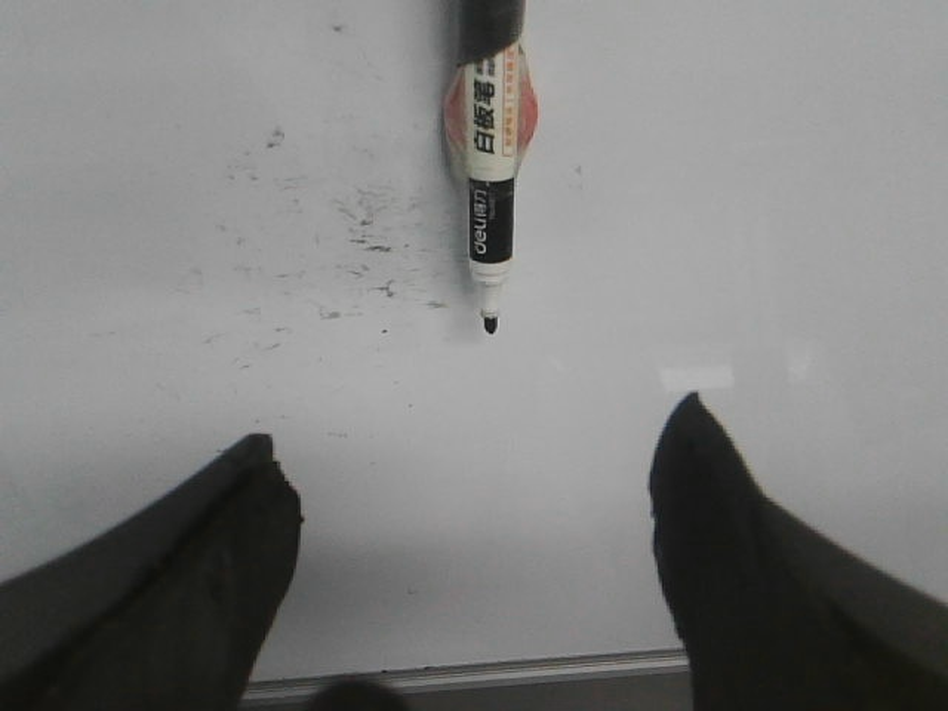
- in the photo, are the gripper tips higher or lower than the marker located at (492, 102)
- lower
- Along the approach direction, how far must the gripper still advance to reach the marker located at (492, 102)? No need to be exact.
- 12 centimeters
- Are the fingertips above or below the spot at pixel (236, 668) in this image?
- above
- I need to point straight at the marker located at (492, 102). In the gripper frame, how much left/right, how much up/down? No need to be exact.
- 1 centimeter to the right, then 6 centimeters up
